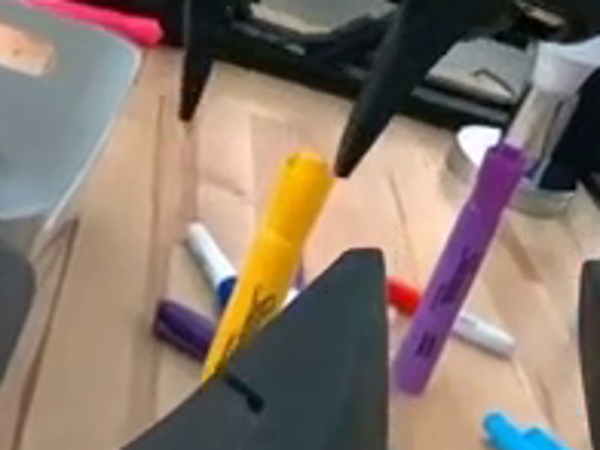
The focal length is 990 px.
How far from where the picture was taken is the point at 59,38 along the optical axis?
1.493ft

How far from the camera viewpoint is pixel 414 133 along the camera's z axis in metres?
0.691

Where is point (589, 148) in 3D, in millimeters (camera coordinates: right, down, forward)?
(213, -56, 710)

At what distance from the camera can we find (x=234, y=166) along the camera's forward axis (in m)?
0.539

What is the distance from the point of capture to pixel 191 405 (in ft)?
0.243

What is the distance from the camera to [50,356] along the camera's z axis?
33.4 cm

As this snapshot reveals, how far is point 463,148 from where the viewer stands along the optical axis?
2.137ft

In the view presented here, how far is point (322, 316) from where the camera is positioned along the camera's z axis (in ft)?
0.293

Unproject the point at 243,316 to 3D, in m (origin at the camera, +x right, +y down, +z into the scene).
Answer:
(-0.018, 0.030, 0.339)

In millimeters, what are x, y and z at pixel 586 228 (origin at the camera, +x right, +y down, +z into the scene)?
(190, 2, 644)

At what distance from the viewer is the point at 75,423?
311 mm

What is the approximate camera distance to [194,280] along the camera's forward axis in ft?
1.350
